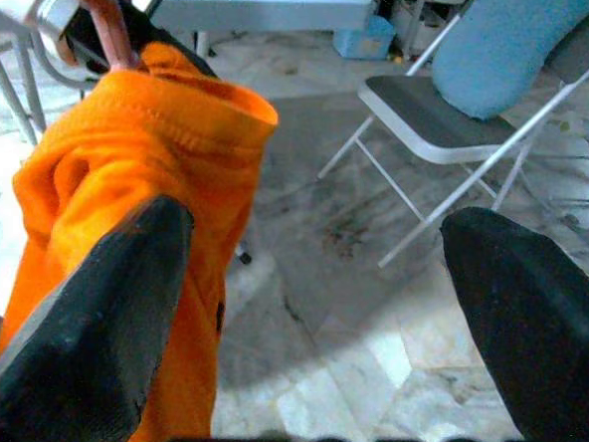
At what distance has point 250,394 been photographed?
888 millimetres

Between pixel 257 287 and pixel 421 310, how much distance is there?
44.3 centimetres

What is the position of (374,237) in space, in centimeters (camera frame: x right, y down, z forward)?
(24.5, 5.0, 123.5)

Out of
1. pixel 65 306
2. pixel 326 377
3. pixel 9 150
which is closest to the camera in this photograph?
pixel 65 306

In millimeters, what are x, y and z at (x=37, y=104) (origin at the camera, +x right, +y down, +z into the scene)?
(-539, -245, 823)

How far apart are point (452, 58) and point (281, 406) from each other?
96.5 centimetres

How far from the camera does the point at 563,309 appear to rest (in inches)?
2.45

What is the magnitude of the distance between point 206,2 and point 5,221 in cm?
90.8

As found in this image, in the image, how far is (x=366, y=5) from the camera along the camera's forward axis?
0.618 metres

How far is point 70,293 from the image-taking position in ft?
0.205

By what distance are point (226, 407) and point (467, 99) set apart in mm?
940

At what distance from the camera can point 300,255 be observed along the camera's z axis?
3.768ft

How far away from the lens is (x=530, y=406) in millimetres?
71

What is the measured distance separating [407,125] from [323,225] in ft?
1.372

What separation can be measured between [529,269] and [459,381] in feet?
3.371

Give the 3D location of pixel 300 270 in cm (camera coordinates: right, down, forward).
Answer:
(1.7, 13.6, 111.4)

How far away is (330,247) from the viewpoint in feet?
3.876

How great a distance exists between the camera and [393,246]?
122.2 cm

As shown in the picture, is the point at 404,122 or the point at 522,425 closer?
the point at 522,425

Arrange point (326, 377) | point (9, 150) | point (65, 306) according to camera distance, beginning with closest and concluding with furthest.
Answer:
point (65, 306) < point (326, 377) < point (9, 150)

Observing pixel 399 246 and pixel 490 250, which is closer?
pixel 490 250

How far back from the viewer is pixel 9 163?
47.68 inches
